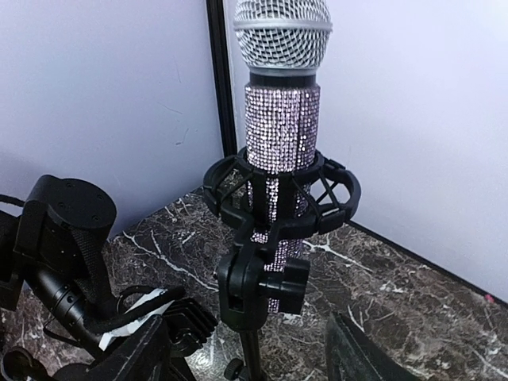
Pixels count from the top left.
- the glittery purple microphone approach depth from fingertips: 6.5 cm
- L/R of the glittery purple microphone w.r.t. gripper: Right
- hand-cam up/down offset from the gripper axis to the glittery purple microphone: Up: 10.4 cm
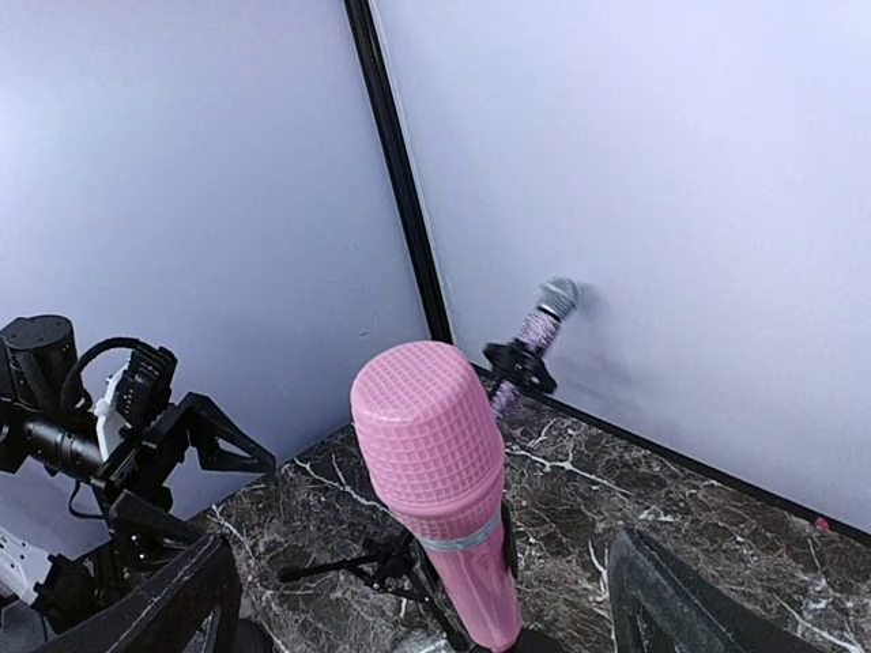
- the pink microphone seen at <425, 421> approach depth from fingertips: 3.7 cm
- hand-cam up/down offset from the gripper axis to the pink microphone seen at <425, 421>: Up: 1.3 cm
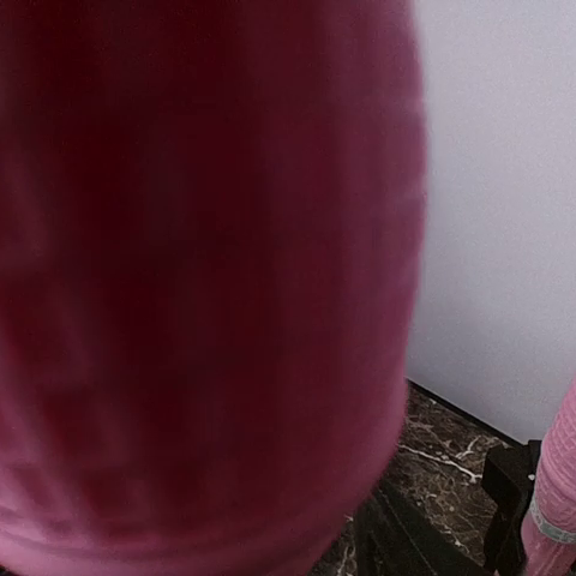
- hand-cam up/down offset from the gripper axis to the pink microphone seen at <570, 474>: Down: 0.8 cm
